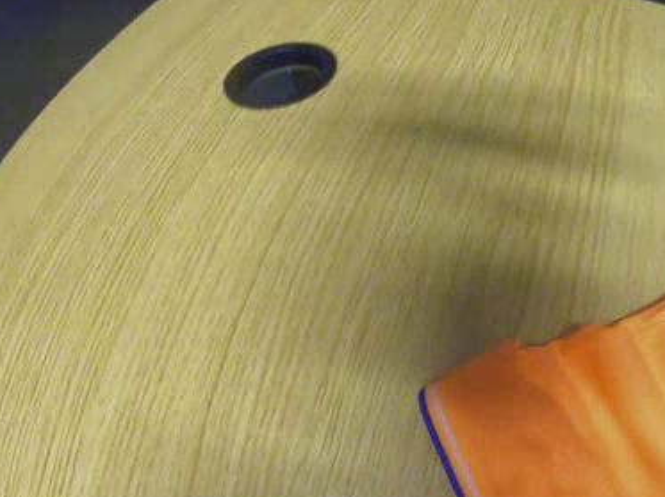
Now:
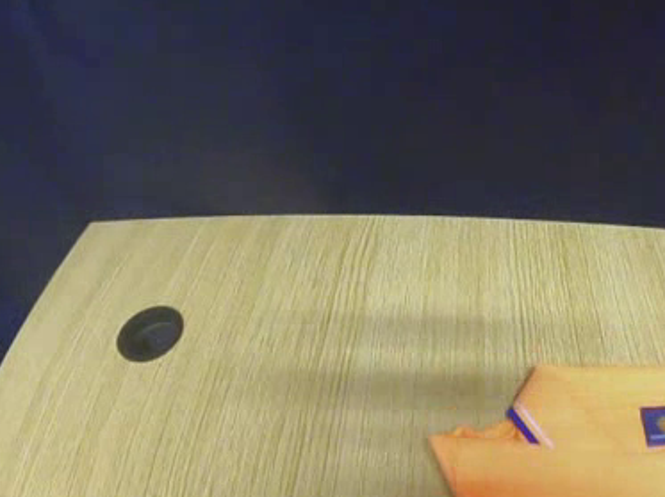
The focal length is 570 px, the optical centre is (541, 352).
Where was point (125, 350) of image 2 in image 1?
[236, 94]
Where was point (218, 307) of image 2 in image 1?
[394, 51]
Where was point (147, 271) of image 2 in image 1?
[284, 6]
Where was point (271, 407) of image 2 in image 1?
[478, 198]
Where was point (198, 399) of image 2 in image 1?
[351, 172]
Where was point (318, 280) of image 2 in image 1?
[549, 44]
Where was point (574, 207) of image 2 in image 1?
out of view
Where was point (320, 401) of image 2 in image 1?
[559, 202]
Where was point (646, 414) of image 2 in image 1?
out of view
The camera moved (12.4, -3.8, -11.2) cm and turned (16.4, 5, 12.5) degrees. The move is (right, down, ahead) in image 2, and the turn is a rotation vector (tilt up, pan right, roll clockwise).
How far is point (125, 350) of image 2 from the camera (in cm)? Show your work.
In image 1: (236, 94)
Lens distortion: too large to triangulate
Depth ≈ 35.6 cm
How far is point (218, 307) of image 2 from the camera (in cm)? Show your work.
In image 1: (394, 51)
Lens distortion: too large to triangulate
Depth ≈ 39.7 cm
